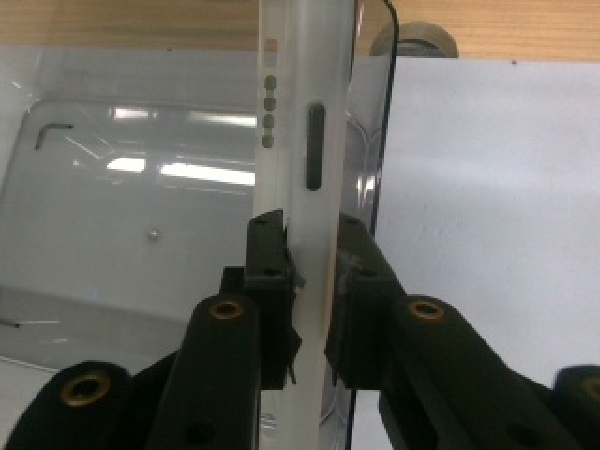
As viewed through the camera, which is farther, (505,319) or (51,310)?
(51,310)

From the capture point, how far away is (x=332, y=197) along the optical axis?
0.083 meters

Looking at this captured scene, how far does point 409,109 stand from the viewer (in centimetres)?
23.0

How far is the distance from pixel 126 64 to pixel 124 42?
0.69 inches

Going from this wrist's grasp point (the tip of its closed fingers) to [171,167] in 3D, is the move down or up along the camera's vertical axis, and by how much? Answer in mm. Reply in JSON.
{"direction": "up", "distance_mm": 40}

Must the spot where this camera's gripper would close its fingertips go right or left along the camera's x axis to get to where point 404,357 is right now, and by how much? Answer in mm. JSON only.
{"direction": "right", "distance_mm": 19}

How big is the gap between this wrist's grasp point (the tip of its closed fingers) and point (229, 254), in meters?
0.116

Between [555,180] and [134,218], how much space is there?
22.6cm

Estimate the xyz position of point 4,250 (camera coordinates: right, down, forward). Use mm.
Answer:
(-183, 16, 235)

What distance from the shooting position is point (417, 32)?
259mm

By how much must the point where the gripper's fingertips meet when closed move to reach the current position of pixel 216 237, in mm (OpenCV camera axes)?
(-45, 0, 112)

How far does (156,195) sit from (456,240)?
166 mm

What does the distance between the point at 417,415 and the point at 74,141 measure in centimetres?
25.5

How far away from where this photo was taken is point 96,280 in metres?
0.226

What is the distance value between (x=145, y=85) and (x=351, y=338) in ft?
0.749

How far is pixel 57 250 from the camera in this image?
23.1 centimetres

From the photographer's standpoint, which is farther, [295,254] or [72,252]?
[72,252]

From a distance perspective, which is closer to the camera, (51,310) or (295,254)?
(295,254)

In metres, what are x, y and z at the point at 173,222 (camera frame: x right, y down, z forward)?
(-0.073, -0.002, 0.229)

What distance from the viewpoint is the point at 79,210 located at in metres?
0.235

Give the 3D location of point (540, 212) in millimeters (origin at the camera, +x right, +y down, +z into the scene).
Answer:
(119, -6, 213)

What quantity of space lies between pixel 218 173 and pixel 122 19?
0.135 meters

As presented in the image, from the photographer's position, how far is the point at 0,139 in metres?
0.252

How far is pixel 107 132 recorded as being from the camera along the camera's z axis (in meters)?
0.245

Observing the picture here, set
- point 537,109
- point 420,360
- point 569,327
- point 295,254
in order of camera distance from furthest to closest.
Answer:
1. point 537,109
2. point 569,327
3. point 295,254
4. point 420,360

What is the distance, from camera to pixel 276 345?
8.0cm

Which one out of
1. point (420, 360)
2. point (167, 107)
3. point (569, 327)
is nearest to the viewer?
point (420, 360)
